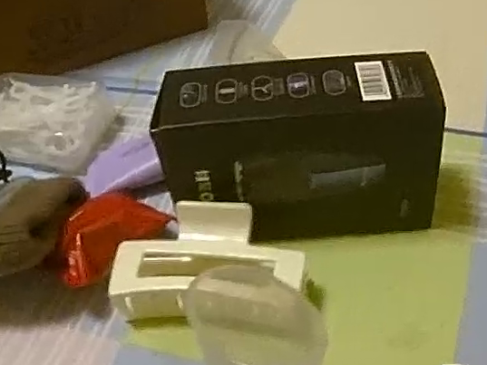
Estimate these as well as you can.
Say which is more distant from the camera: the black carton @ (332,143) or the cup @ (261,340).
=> the black carton
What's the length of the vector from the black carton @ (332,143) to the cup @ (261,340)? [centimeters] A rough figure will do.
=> 10 cm
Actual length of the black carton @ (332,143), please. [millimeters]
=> 124 mm
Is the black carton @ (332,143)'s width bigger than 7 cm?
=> yep
